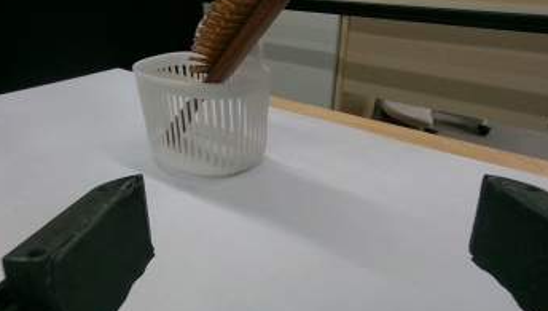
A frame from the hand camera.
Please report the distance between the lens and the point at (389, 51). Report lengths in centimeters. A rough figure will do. Approx. 138 centimeters.
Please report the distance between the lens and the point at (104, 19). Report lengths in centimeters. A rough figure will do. Approx. 148 centimeters.
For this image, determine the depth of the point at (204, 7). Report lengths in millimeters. Approx. 1438 millimeters.
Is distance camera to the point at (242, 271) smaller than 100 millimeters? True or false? False.
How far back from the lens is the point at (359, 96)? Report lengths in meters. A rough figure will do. Approx. 1.74 meters.
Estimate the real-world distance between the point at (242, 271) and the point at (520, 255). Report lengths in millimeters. Approx. 180 millimeters.
